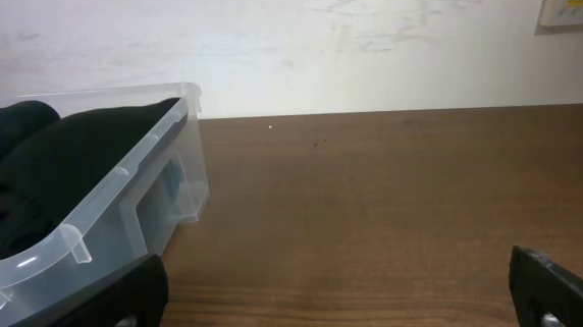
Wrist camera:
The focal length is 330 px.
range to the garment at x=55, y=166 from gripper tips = 23.8 centimetres
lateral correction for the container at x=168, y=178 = Left
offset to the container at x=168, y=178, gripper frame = Left: 15.3 centimetres, down: 8.9 centimetres, forward: 21.0 centimetres
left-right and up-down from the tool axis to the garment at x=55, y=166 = Left: 19.3 centimetres, down: 3.7 centimetres
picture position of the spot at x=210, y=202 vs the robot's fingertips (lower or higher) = Higher
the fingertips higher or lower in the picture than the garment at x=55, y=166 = Lower
